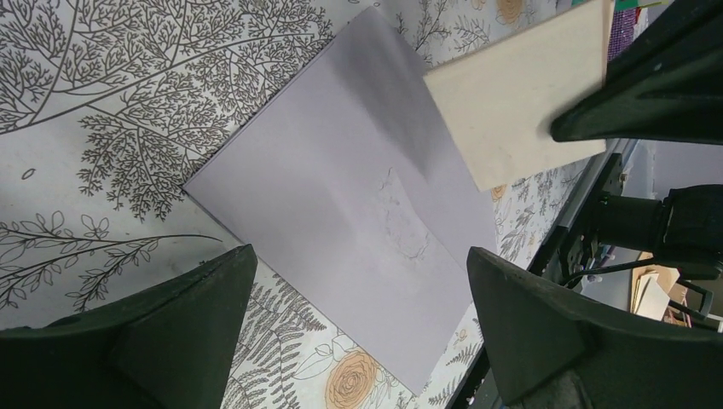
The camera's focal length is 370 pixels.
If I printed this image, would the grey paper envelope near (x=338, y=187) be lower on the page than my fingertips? No.
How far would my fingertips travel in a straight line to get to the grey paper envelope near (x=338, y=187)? The fingertips are 0.048 m from the grey paper envelope near (x=338, y=187).
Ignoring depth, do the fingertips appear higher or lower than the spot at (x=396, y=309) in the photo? In the photo, the fingertips appear higher than the spot at (x=396, y=309).
